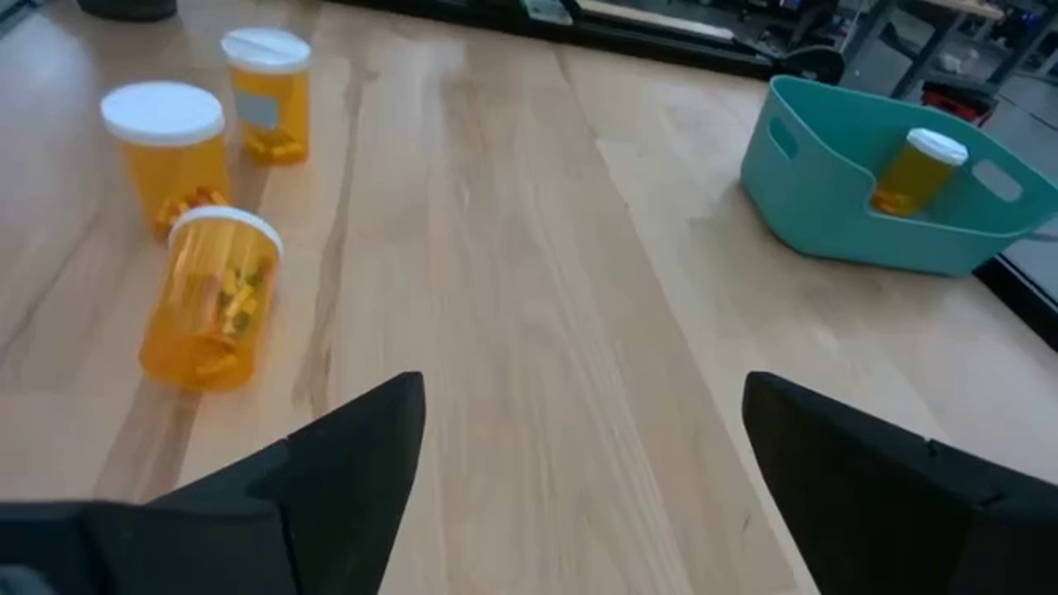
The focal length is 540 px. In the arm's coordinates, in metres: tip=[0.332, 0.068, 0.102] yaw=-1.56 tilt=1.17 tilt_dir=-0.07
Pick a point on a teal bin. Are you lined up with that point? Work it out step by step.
Teal bin: at (827, 184)
Going straight down, the gripper lands at: (494, 585)
Error right in the picture ≈ 0.196 m
Error up in the picture ≈ 0.237 m
Picture right, in the arm's axes = (cos(yaw), sin(yaw)) = (cos(-1.56), sin(-1.56)) = (0.011, -1.000)
Picture up, in the arm's axes = (-sin(yaw), cos(yaw)) = (1.000, 0.011)
Move = error right * picture right + error up * picture up = 0.196 * (0.011, -1.000) + 0.237 * (1.000, 0.011) = (0.239, -0.193) m
Goal = tip + move = (0.332, 0.068) + (0.239, -0.193) = (0.571, -0.125) m
Length of the move = sqrt(0.239^2 + (-0.193)^2) = 0.307 m
Lined up (within 0.02 m)? 0.307 >= 0.02, so no
